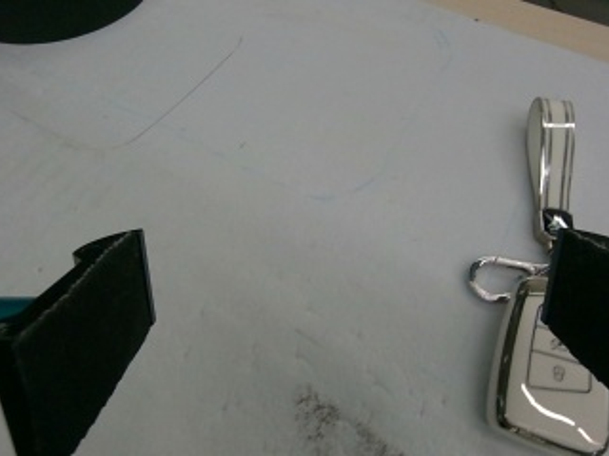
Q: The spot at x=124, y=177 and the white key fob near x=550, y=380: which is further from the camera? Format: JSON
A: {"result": "spot at x=124, y=177"}
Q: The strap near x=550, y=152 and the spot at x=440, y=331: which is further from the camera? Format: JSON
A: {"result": "strap near x=550, y=152"}
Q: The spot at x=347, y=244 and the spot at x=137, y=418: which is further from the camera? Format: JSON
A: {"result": "spot at x=347, y=244"}
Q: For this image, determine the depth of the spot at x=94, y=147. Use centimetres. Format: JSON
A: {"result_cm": 23.3}
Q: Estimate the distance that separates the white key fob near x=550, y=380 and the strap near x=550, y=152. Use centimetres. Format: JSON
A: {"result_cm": 11.9}
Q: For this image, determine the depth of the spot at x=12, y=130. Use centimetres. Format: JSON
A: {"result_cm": 24.0}
